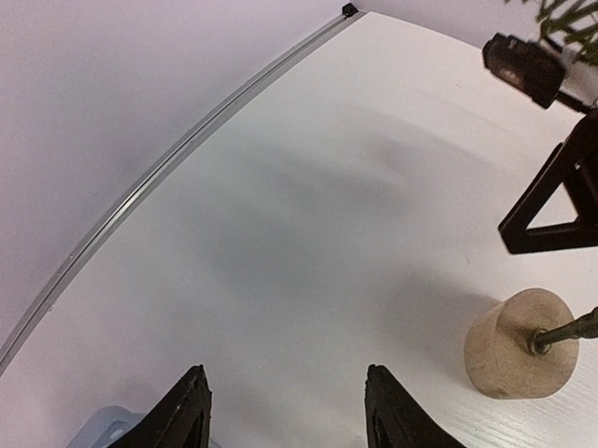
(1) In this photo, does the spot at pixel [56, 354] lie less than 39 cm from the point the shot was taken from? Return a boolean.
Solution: true
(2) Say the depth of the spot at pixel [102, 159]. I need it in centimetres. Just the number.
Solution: 28.0
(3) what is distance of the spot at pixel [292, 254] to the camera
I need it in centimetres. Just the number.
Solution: 25.2
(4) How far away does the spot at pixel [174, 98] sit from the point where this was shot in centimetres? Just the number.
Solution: 32.2
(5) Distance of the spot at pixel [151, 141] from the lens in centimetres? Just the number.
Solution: 32.5
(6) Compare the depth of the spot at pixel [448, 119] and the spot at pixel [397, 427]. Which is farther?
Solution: spot at pixel [448, 119]
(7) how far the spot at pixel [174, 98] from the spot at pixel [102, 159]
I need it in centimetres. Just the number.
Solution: 10.4
